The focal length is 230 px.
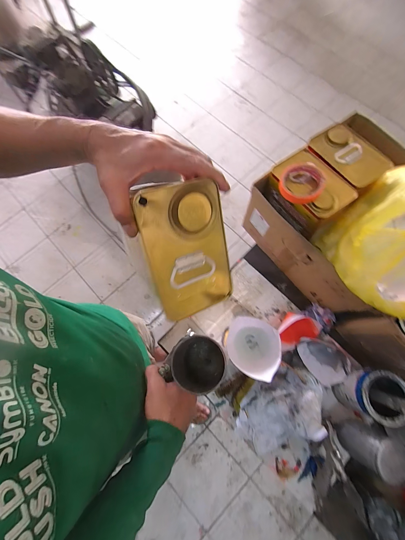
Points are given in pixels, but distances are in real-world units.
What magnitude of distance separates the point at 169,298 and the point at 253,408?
40.8cm

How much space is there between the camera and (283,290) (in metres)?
0.68

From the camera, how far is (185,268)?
0.29 m

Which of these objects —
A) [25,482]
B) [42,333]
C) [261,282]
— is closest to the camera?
[25,482]

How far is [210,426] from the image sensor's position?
1192 millimetres

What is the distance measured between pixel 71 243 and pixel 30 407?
1.57 meters

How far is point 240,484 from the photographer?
1.12 meters

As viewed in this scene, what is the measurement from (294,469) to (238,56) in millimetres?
2845

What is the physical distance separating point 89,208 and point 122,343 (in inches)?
62.94

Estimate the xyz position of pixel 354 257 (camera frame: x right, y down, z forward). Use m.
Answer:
(0.288, -0.024, 0.436)

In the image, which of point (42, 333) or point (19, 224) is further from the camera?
point (19, 224)

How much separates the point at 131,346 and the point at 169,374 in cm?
7.9

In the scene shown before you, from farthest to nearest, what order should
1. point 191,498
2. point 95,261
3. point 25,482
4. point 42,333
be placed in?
point 95,261 > point 191,498 > point 42,333 > point 25,482

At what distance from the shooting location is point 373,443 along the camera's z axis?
18.35 inches

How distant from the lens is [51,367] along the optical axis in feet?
0.73

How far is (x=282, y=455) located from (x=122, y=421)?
483 millimetres

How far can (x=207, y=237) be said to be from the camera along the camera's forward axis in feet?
0.95

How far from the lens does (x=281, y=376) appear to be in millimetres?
569

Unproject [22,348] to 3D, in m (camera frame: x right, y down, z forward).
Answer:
(-0.159, 0.069, 0.203)

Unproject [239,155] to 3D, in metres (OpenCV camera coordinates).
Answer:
(0.271, -0.847, 1.701)

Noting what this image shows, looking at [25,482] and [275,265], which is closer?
[25,482]

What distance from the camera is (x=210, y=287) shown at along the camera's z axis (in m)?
0.31
